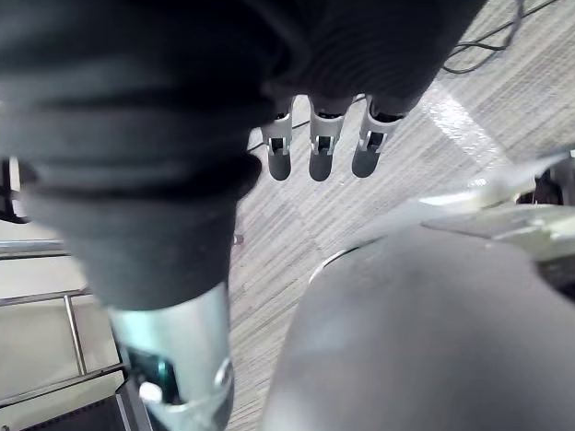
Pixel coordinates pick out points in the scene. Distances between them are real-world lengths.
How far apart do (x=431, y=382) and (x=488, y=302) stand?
4.5 centimetres

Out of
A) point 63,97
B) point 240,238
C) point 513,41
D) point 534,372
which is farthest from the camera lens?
point 240,238

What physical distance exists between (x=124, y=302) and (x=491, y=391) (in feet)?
0.38

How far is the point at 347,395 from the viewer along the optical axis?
112mm

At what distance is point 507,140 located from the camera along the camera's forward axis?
0.48 meters

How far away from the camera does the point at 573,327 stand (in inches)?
3.92

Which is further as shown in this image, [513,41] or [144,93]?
[513,41]

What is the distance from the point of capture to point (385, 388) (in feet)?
0.35

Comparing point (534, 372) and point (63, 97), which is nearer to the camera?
point (63, 97)

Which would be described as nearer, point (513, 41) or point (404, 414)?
point (404, 414)

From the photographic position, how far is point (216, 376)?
7.4 centimetres

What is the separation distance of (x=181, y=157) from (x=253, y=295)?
81.5 cm

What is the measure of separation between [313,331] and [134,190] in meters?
0.14

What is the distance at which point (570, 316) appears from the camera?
0.10 m

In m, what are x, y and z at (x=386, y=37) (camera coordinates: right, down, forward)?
(0.022, -0.039, 0.063)

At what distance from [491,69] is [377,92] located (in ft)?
1.88

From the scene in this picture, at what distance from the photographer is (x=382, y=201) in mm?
603

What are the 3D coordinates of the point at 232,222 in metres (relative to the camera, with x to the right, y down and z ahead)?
(-0.013, 0.002, 0.065)

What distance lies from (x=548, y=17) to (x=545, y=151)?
0.22 metres

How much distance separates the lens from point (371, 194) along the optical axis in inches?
24.32

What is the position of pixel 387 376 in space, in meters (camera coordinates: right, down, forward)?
(0.040, 0.065, 0.111)

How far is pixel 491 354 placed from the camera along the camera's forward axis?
10.0cm

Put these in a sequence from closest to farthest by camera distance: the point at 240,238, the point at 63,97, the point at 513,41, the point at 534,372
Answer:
the point at 63,97
the point at 534,372
the point at 513,41
the point at 240,238
